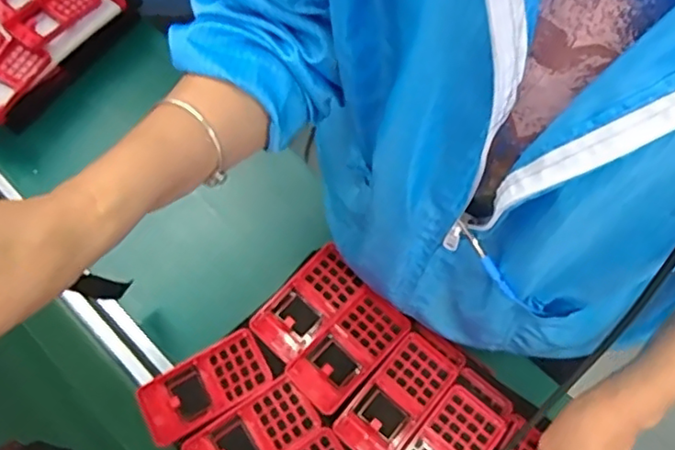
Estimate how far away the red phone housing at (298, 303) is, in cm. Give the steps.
Opposite edges: (345, 263), (265, 345)
Real size ≈ 11.7 cm
Size in the image = √((345 - 265)² + (345 - 263)²) = 115 px
Focal length ≈ 600 px
Distance = focal length × real size / size in the image = 600 × 11.7 / 115 = 61.0 cm
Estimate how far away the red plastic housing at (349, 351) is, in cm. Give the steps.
Opposite edges: (391, 305), (306, 398)
Real size ≈ 12.4 cm
Size in the image = √((391 - 306)² + (398 - 305)²) = 126 px
Distance = focal length × real size / size in the image = 600 × 12.4 / 126 = 59.0 cm
